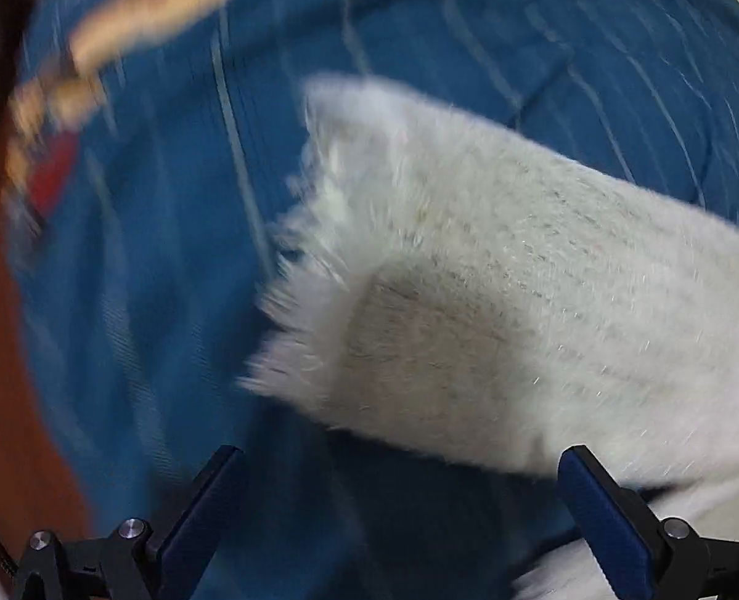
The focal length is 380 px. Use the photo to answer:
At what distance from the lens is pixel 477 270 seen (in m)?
0.140

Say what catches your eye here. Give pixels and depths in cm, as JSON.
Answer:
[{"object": "blue bedspread", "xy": [461, 42], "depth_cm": 14.9}]

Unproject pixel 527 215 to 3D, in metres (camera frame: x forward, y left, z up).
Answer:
(0.144, -0.064, 0.036)

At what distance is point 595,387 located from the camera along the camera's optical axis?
141 millimetres

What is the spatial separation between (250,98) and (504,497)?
19.8 centimetres

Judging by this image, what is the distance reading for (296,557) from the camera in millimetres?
123

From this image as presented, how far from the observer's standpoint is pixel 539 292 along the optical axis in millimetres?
143

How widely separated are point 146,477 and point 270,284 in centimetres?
9.3

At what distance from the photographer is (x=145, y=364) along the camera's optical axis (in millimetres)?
126

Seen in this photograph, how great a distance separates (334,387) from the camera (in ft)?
0.433

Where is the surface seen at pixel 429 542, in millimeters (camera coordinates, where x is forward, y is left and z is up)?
(129, -23, -98)

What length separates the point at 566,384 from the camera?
0.462ft

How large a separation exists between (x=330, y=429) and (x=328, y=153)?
4.08 inches

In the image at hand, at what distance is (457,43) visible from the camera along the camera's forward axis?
0.148 meters

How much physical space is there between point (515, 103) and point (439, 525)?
187 millimetres
